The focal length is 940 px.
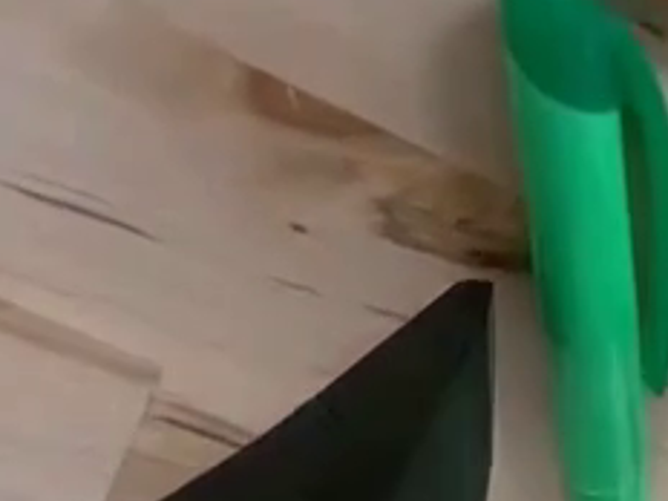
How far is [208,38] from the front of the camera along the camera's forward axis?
0.352 ft

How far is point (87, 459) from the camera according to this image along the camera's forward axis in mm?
143

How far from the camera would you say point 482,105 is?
104 millimetres

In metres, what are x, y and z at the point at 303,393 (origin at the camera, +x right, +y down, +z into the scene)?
(-0.003, 0.019, 0.129)

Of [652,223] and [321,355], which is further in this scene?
[321,355]

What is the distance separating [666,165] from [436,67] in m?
0.028

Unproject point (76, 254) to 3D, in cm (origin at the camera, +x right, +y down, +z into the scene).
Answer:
(-3.1, 0.0, 12.6)

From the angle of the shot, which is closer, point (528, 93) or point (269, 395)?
point (528, 93)

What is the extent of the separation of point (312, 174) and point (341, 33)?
0.059 ft

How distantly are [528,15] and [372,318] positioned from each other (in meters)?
0.045

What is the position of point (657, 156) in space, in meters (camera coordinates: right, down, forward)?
(0.036, -0.010, 0.100)

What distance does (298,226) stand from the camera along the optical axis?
11.7cm

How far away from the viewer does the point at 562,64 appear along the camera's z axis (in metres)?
0.094

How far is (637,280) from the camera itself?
108 millimetres

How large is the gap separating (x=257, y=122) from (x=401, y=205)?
19 millimetres

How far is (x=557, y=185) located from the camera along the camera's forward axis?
10.0 centimetres

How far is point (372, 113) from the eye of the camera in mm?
107

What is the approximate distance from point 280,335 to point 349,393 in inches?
1.94

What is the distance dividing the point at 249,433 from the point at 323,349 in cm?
1.8

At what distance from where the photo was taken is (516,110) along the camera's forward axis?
0.100m
